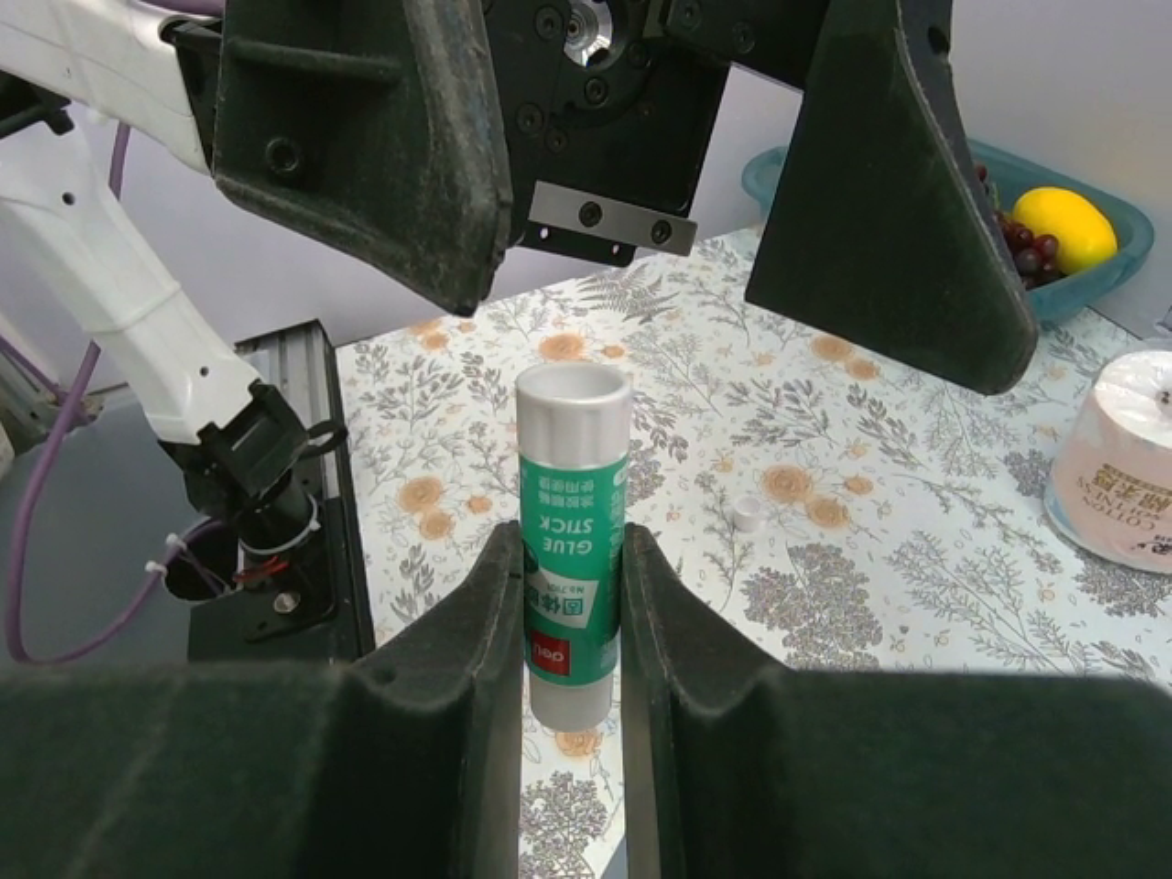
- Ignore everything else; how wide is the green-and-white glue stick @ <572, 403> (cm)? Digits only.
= 1.7
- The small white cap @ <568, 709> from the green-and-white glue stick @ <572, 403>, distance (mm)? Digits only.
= 58
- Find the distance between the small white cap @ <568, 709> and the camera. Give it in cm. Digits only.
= 13.2
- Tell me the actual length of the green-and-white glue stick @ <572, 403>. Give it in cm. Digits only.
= 6.9
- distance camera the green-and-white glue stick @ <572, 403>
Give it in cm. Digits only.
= 11.3
